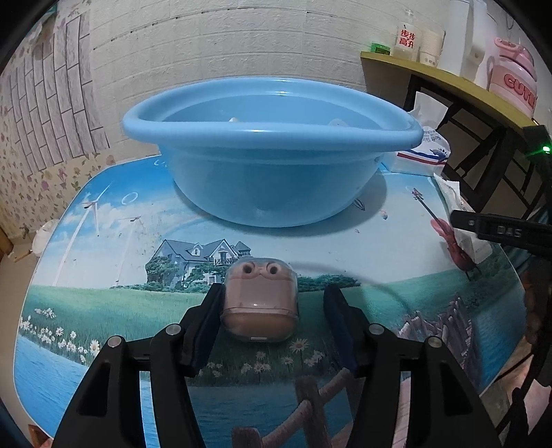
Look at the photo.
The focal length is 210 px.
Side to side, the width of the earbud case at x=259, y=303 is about 37 mm.
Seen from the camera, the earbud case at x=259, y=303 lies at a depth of 95 mm.
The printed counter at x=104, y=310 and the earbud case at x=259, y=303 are 118 mm apart.
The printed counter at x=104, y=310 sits 107 mm from the camera.
